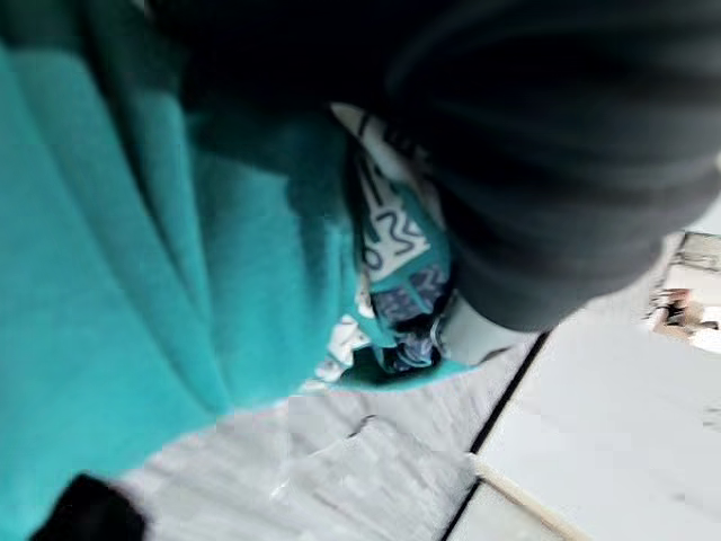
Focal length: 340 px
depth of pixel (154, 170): 68 mm
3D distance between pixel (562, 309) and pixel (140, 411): 106 mm
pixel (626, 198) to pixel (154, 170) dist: 91 mm
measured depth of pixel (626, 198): 63 mm
